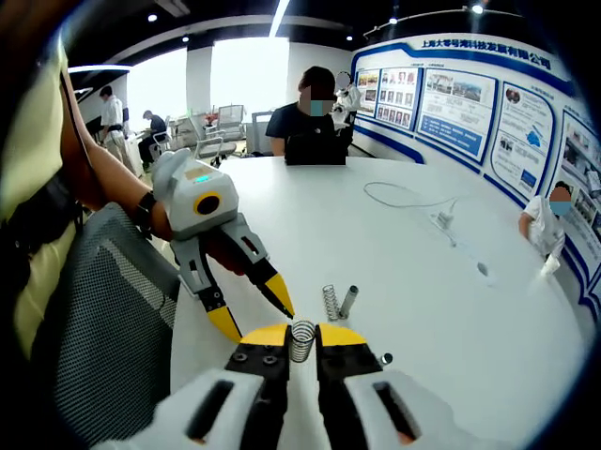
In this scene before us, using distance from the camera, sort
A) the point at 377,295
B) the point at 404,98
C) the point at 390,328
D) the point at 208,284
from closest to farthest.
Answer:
the point at 208,284 → the point at 390,328 → the point at 377,295 → the point at 404,98

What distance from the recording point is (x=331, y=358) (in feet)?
0.225

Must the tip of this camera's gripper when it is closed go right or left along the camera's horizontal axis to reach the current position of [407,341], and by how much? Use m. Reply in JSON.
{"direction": "right", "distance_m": 0.132}

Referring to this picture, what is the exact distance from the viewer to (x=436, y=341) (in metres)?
0.200

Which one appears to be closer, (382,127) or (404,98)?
(404,98)

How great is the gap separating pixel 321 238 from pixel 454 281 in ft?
0.900

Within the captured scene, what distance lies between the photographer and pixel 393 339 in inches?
8.27

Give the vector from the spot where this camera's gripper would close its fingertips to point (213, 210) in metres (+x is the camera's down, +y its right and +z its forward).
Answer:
(-0.082, -0.092, 0.052)

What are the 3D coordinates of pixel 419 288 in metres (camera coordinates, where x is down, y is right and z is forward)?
(0.094, 0.190, 0.278)

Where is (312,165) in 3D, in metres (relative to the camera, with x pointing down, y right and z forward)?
(-0.237, 0.029, 0.683)

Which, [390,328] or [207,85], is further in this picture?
[207,85]

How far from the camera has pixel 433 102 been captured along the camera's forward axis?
1771 millimetres

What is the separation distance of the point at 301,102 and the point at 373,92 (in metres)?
3.204

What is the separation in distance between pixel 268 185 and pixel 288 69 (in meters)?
4.359

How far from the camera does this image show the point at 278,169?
633mm

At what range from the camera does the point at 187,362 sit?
16.5cm

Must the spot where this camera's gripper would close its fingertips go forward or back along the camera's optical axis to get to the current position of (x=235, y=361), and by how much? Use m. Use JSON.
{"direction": "back", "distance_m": 0.065}

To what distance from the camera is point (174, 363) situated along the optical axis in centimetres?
15.9

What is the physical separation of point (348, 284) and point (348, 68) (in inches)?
200.30

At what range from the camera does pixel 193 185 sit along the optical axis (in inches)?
6.06

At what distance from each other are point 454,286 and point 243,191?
1.729ft

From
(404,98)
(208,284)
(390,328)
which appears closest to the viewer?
(208,284)

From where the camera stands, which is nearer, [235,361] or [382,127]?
[235,361]

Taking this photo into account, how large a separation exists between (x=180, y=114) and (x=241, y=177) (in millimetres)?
4416

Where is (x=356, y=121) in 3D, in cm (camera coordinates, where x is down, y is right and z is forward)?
(-246.0, 116.7, 382.4)

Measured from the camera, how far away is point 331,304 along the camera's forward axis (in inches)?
9.98

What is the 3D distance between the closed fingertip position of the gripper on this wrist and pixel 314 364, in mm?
108
